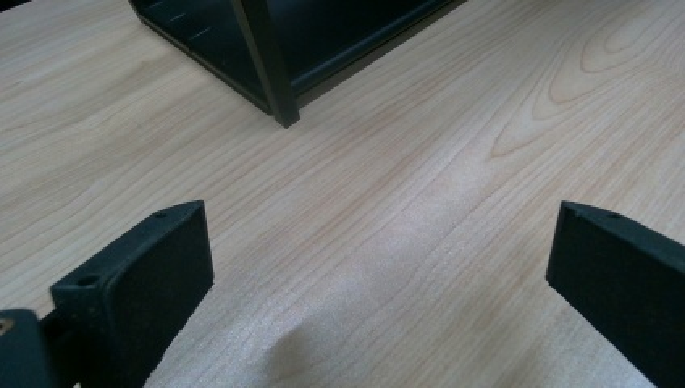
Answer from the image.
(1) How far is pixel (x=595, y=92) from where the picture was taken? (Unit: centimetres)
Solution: approximately 24.3 centimetres
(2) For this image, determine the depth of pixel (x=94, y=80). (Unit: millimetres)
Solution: approximately 343 millimetres
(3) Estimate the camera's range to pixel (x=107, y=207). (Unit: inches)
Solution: approximately 9.2 inches
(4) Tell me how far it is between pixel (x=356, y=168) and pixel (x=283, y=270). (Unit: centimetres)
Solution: approximately 8.0 centimetres
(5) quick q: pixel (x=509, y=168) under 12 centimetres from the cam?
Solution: no
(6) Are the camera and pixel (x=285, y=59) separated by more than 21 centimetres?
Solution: yes
